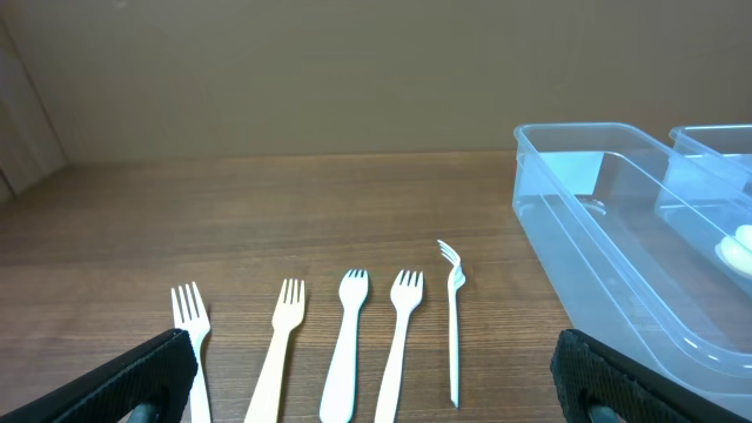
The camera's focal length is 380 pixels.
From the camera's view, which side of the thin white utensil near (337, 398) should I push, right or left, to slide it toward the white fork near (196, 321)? Right.
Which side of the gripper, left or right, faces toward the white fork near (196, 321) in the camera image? Left.
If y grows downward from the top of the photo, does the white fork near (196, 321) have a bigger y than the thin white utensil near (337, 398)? No.
